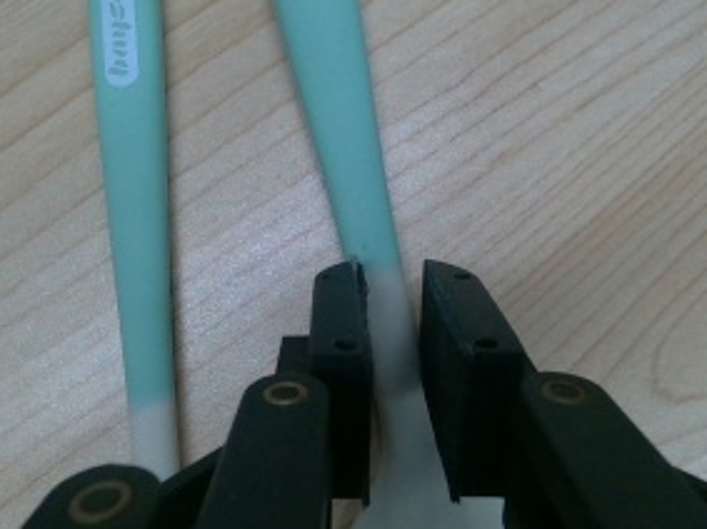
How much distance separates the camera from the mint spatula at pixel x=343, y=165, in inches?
4.4 inches.
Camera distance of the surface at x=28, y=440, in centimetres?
11.0 centimetres.
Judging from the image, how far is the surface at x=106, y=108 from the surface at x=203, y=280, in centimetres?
4.1 centimetres.
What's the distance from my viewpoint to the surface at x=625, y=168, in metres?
0.118 metres.
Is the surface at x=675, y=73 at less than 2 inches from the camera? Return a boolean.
False
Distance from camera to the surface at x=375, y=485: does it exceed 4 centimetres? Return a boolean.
True
